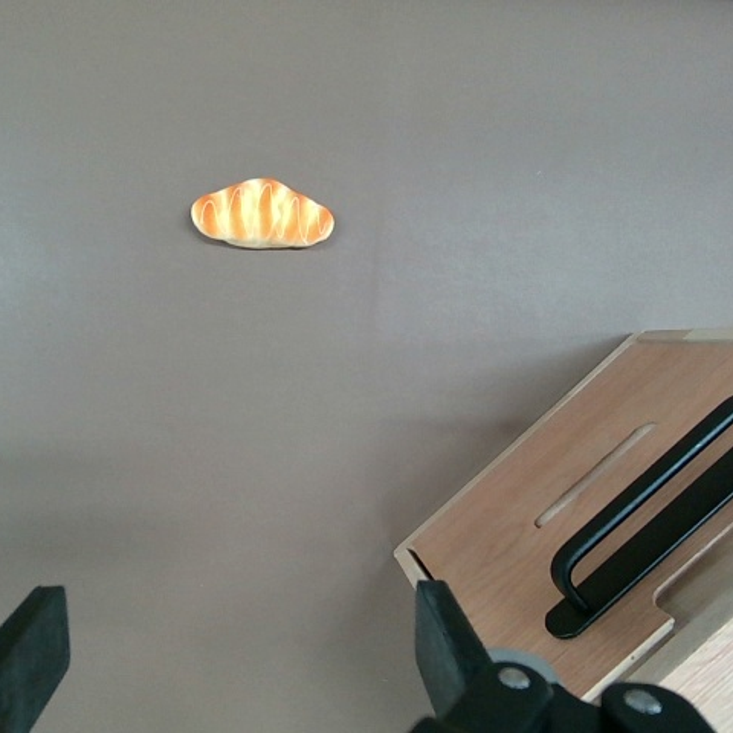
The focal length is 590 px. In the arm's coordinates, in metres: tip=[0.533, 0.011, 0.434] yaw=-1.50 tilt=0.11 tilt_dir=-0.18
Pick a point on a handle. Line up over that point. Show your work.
Handle: pixel (727, 477)
Where the gripper would land: (256, 401)
Error right in the picture: about 0.271 m
Error up in the picture: about -0.020 m
Picture right, in the arm's axes = (cos(yaw), sin(yaw)) = (cos(-1.50), sin(-1.50)) = (0.071, -0.997)
Picture up, in the arm's axes = (-sin(yaw), cos(yaw)) = (0.997, 0.071)
Move = error right * picture right + error up * picture up = 0.271 * (0.071, -0.997) + (-0.020) * (0.997, 0.071) = (-0.001, -0.272) m
Target = tip + move = (0.533, 0.011) + (-0.001, -0.272) = (0.532, -0.261) m
Distance to move = sqrt((-0.001)^2 + (-0.272)^2) = 0.272 m
Already lined up (within 0.02 m)? 0.272 >= 0.02, so no
